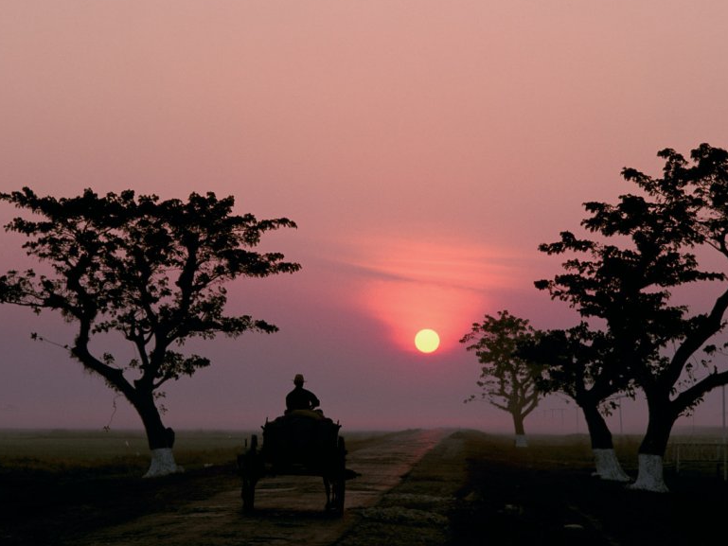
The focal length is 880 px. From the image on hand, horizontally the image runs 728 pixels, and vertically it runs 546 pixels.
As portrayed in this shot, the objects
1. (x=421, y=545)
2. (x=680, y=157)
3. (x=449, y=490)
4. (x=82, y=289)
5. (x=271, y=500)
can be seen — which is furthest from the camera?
(x=82, y=289)

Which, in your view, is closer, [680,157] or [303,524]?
[303,524]

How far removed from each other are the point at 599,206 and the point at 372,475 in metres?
14.0

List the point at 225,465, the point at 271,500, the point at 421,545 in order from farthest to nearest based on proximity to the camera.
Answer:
the point at 225,465, the point at 271,500, the point at 421,545

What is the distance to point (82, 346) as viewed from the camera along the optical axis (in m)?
39.5

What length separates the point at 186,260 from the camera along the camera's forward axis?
134 ft

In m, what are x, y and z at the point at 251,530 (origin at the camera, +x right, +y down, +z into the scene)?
(-2.12, 4.83, 16.58)

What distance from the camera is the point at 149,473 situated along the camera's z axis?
38.9m

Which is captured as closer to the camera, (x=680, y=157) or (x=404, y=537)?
(x=404, y=537)

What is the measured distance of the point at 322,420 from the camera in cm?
1982

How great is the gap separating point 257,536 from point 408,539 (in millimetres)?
2761

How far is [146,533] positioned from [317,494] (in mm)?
9255

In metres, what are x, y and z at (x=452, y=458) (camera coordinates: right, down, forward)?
(5.20, 10.85, 51.75)

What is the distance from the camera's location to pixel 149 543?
14856 mm

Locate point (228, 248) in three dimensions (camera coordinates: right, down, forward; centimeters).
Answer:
(-642, -117, 4181)

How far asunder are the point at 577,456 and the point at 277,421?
52.1 m

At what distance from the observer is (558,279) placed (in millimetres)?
37055

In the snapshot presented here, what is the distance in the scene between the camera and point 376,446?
73194 millimetres

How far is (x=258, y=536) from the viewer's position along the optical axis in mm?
15773

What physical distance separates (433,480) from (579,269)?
10992 millimetres

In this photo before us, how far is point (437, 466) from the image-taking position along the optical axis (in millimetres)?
42824

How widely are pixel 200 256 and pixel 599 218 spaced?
1819cm
